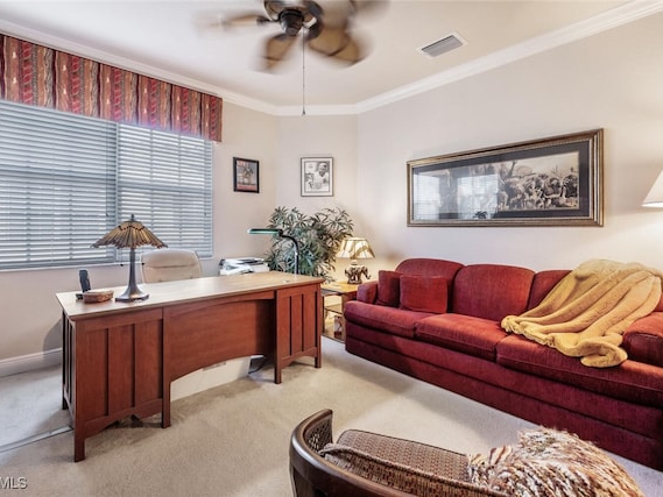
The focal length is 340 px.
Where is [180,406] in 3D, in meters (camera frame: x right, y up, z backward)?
(-1.05, -1.09, -2.27)

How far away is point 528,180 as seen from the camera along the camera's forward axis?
307 centimetres

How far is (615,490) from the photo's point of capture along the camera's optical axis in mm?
566

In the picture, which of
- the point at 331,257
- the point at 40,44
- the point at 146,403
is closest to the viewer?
the point at 146,403

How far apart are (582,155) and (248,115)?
11.7ft

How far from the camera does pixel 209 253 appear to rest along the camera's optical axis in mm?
4017

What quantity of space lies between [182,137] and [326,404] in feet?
10.5

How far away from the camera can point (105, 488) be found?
1534 millimetres

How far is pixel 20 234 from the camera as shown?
2770 millimetres

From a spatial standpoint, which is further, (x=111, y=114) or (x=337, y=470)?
(x=111, y=114)

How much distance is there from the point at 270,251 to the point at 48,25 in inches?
119

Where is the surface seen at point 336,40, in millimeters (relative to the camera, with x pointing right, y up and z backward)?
(33, 1669, -2691)

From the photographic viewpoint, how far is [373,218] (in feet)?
14.3

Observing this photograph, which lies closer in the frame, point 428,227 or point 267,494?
point 267,494

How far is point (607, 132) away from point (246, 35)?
2.96 m

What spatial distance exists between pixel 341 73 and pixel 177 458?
11.7 feet

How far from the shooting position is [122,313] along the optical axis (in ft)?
6.00

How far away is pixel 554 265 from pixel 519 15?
79.2 inches

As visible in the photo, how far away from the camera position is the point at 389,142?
416 cm

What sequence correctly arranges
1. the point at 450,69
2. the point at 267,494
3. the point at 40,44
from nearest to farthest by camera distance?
the point at 267,494 → the point at 40,44 → the point at 450,69

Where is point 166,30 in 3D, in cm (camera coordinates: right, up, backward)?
(-137, 180, -272)

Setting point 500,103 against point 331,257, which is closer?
point 500,103

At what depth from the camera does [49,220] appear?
2.92 metres
